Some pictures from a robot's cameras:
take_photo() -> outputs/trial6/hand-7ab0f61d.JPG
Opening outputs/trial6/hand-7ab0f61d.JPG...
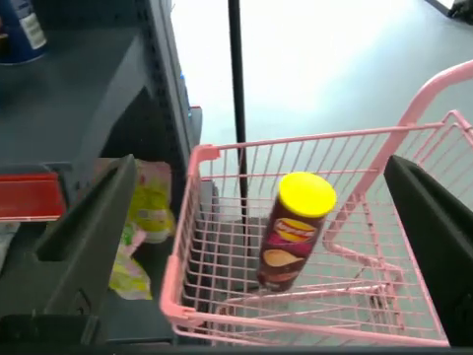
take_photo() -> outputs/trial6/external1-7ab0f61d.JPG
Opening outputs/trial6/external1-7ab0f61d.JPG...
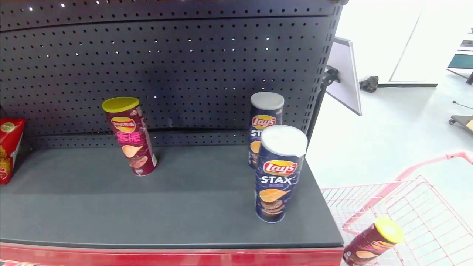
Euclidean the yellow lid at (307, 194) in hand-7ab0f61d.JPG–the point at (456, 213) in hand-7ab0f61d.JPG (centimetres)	25.5
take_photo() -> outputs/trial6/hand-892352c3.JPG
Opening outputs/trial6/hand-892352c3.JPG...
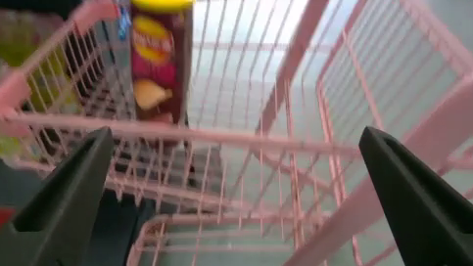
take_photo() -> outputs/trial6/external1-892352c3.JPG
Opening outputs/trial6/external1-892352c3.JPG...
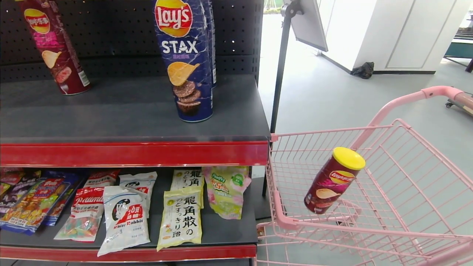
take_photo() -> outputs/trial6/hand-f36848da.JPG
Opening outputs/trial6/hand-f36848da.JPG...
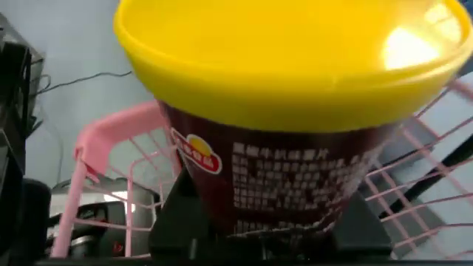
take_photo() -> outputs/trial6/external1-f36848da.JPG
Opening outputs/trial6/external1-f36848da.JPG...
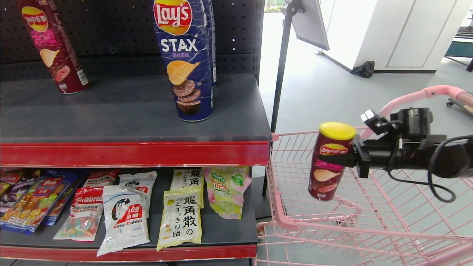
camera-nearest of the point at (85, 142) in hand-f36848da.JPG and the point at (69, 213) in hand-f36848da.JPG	point at (69, 213) in hand-f36848da.JPG
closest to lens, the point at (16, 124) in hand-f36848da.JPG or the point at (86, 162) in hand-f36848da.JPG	point at (86, 162) in hand-f36848da.JPG
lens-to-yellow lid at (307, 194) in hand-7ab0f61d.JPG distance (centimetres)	34.4
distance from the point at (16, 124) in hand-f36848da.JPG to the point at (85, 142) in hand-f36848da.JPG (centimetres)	35.3
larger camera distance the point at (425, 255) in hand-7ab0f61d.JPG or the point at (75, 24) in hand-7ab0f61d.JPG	point at (75, 24) in hand-7ab0f61d.JPG
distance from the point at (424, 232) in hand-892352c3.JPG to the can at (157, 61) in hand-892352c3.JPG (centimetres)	27.4
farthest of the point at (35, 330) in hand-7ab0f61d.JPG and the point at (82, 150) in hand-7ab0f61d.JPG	point at (82, 150) in hand-7ab0f61d.JPG
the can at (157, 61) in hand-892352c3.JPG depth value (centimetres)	31.0
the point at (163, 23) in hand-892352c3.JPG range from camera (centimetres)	28.3
